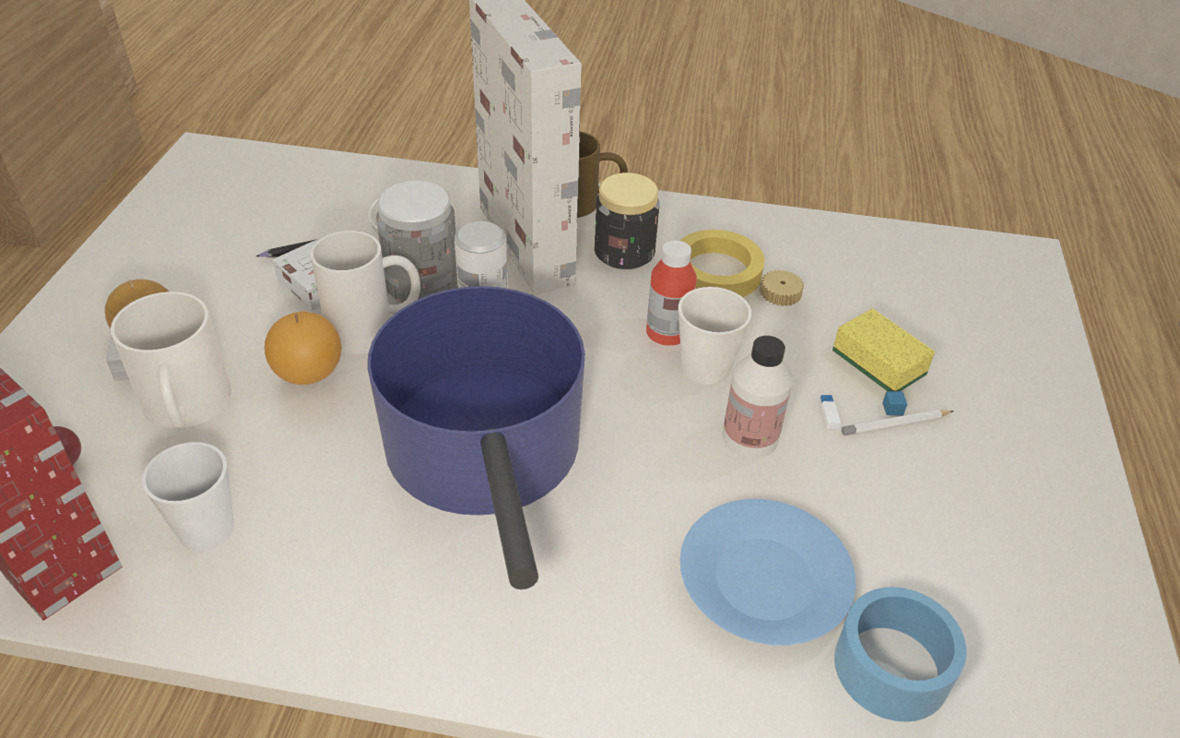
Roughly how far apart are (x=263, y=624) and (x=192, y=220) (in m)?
0.617

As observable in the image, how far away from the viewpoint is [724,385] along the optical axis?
3.499ft

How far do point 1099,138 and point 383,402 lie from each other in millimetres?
2653

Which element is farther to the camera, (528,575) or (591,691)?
(591,691)

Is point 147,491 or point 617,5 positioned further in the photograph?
point 617,5

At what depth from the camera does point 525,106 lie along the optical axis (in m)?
1.017

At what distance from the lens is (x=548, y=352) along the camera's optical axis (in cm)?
101.6

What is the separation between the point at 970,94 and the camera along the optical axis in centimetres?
301.4

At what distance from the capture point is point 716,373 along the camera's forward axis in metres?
1.052

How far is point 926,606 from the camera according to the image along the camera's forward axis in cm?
81.8

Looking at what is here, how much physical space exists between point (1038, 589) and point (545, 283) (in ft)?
1.984

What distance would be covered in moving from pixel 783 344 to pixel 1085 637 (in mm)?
360

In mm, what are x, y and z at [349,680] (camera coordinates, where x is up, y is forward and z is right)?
(-251, 805, -194)

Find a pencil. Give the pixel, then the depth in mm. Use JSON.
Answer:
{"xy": [893, 422], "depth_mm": 1023}

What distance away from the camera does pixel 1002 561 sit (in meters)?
0.910

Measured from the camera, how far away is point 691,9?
11.123 feet

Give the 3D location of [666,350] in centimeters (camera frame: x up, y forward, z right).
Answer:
(2.1, 110.4, 8.5)

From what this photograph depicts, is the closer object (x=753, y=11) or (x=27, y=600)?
(x=27, y=600)
